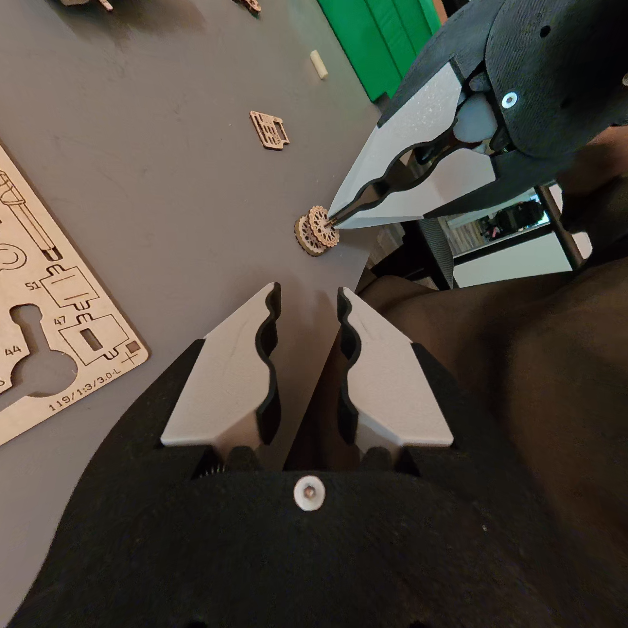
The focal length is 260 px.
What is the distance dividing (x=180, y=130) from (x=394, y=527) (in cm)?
20.8

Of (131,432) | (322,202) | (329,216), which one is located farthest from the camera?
(322,202)

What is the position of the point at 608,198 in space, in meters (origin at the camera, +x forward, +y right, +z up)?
(0.234, 0.261, 0.103)

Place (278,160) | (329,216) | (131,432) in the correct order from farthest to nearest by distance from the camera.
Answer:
1. (278,160)
2. (329,216)
3. (131,432)

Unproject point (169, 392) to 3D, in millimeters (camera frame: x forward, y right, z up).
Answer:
(75, -41, -22)

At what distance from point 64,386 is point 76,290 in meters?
0.037

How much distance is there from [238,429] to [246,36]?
12.36 inches

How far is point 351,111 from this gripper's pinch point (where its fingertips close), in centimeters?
32.6

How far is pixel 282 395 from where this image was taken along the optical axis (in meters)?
0.167

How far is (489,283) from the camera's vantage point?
11.30 inches

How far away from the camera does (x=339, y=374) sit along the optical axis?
8.33 inches

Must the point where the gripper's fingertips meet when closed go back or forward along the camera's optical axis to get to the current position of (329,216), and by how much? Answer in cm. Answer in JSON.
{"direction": "forward", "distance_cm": 4.4}

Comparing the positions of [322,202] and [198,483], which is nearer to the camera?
[198,483]

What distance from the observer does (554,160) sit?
134mm

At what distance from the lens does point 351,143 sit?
0.327 m

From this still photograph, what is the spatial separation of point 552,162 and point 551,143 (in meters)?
0.010

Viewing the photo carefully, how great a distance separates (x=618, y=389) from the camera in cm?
15.2

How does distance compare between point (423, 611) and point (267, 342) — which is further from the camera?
point (267, 342)

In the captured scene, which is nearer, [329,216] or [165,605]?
[165,605]

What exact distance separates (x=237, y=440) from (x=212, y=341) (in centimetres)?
4.0

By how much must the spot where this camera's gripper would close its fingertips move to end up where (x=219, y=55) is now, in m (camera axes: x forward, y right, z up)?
(0.045, -0.071, 0.179)

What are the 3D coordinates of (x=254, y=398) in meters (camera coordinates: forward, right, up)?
(0.073, -0.016, -0.023)

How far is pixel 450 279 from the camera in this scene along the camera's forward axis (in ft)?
1.415

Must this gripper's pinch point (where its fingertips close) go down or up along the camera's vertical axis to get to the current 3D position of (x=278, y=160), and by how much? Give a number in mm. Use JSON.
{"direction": "up", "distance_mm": 113}

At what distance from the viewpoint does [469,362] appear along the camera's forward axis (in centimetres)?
21.7

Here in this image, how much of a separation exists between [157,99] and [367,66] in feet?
1.214

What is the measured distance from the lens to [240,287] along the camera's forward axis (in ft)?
0.535
